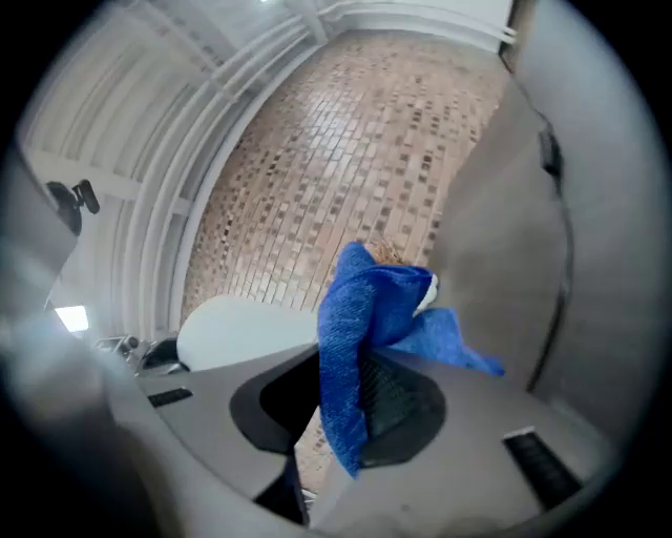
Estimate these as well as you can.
Q1. Checking: how far is the blue cloth @ (362, 306) from the spot at pixel (411, 197)?
[1] 77.5 cm [2] 36.0 cm
A1. 1

Q2. From this vantage point, how far off is the spot at pixel (338, 179)?
[1] 44.9 cm [2] 79.2 cm [3] 25.4 cm
A2. 2

Q3. Answer this for the image: the blue cloth @ (362, 306) closer to the camera than the spot at pixel (379, 148)?
[1] No [2] Yes
A3. 2

Q4. Where along the depth axis is the spot at pixel (206, 158), counting from the camera?
[1] 123.9 cm [2] 78.5 cm [3] 31.5 cm [4] 49.8 cm
A4. 1

